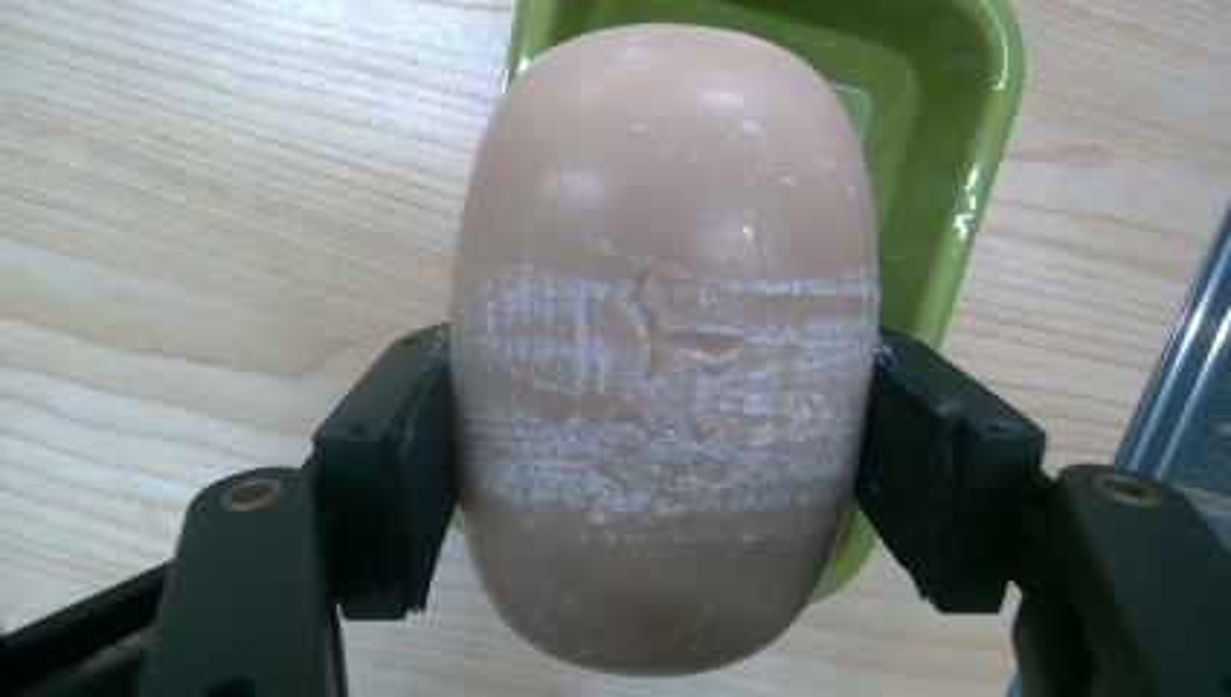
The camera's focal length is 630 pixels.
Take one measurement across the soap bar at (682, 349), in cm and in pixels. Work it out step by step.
Real size ≈ 4.9 cm
Endpoints: (451, 349), (872, 349)
Apparent size = 872 − 451 = 421 px
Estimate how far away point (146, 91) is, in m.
0.142
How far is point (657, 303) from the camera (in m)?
0.062
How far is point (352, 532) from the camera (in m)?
0.066
